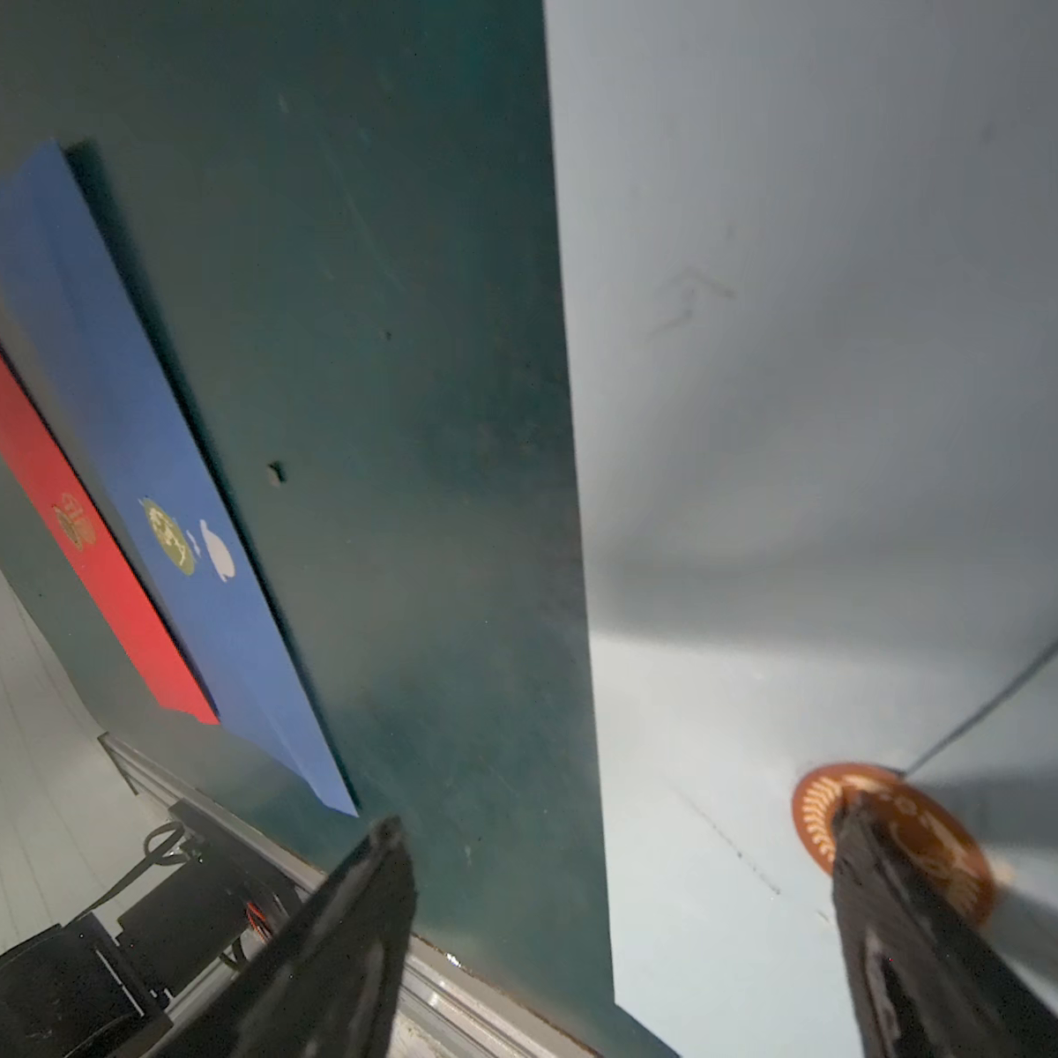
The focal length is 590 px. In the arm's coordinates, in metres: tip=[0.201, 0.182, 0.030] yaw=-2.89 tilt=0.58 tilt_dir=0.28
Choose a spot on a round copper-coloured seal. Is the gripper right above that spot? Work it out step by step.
Round copper-coloured seal: pixel (934, 832)
Going straight down, the gripper lands at: (685, 751)
Offset right in the picture: about 0.041 m
Offset up in the picture: about 0.008 m (as if seen from straight overhead; perspective puts the point's pixel below the landing spot)
Picture right, in the arm's axes = (cos(yaw), sin(yaw)) = (cos(-2.89), sin(-2.89)) = (-0.969, -0.249)
Picture up, in the arm's axes = (-sin(yaw), cos(yaw)) = (0.249, -0.969)
Move = offset right * picture right + offset up * picture up = 0.041 * (-0.969, -0.249) + 0.008 * (0.249, -0.969) = (-0.038, -0.018) m
New position = tip + move = (0.201, 0.182) + (-0.038, -0.018) = (0.163, 0.164) m
Distance to move = sqrt((-0.038)^2 + (-0.018)^2) = 0.042 m
Lined up (within 0.02 m)? 0.042 >= 0.02, so no
